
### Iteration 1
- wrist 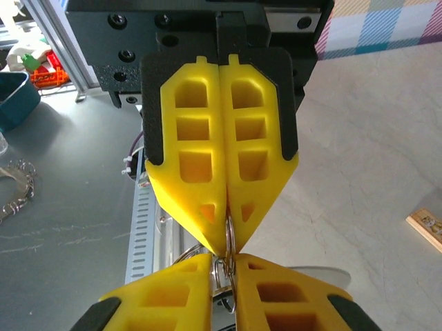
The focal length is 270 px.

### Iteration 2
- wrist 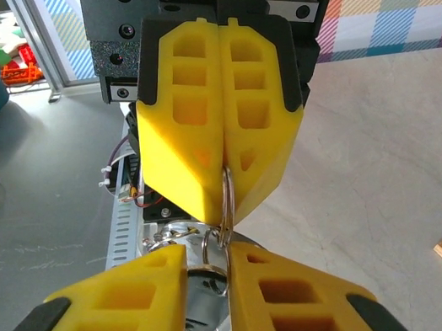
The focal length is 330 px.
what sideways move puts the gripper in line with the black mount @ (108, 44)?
About 0.041 metres to the left.

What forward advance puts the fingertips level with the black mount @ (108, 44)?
0.074 metres along the approach axis.

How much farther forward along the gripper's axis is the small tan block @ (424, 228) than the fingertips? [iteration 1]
0.233 metres or so.

